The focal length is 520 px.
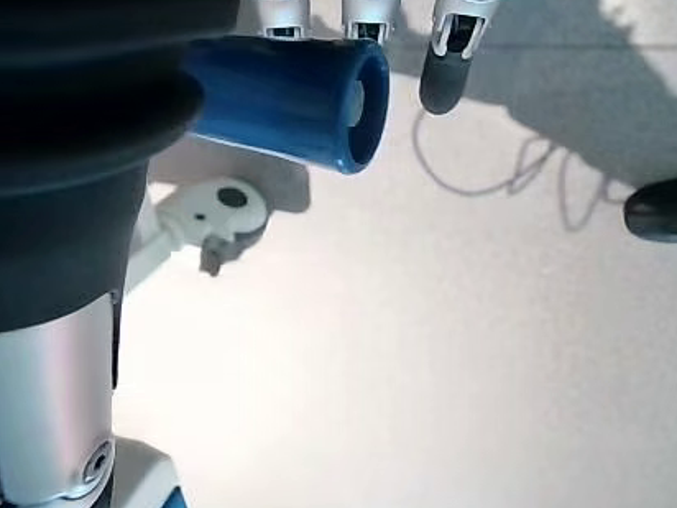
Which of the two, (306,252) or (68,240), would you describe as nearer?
(68,240)

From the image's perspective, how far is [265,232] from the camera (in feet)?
2.356

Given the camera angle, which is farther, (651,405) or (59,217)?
(651,405)

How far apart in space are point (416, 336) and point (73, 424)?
672 millimetres

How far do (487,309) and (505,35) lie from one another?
0.331 metres

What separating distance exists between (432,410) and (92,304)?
77.7 cm

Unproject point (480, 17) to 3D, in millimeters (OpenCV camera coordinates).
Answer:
(44, -74, 162)

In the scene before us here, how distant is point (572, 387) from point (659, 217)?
0.260 meters

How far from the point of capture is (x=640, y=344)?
63.9 cm

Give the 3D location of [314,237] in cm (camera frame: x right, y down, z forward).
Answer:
(-3.3, -2.3, 69.5)

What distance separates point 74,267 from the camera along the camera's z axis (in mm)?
68

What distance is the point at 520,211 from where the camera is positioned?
0.596 metres

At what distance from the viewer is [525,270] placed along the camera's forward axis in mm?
632

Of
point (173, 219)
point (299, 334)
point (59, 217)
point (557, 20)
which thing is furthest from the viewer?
point (299, 334)

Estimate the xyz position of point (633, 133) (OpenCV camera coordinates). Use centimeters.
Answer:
(28.7, -11.8, 52.4)

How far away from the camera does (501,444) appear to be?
791mm

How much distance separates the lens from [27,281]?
6.5 cm

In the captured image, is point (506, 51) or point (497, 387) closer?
point (506, 51)

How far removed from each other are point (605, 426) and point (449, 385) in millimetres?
198

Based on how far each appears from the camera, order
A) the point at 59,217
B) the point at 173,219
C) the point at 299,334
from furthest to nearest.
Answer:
1. the point at 299,334
2. the point at 173,219
3. the point at 59,217

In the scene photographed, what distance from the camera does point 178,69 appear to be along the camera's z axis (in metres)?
0.064

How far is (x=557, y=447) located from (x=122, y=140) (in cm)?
82.4

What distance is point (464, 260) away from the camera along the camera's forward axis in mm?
648
